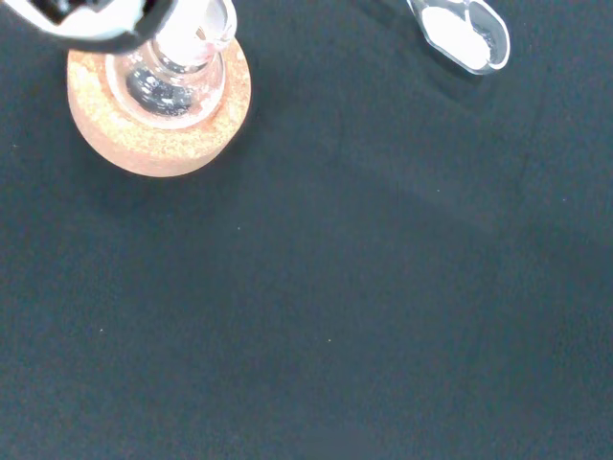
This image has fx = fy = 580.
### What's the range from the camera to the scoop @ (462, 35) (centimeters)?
35.8 cm

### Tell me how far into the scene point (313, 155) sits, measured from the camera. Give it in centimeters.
31.4 cm

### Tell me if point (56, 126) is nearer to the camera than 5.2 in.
no

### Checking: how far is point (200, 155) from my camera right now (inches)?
10.3 in

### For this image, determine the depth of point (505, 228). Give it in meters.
0.356 m

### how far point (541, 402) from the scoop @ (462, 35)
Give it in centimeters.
22.4 cm

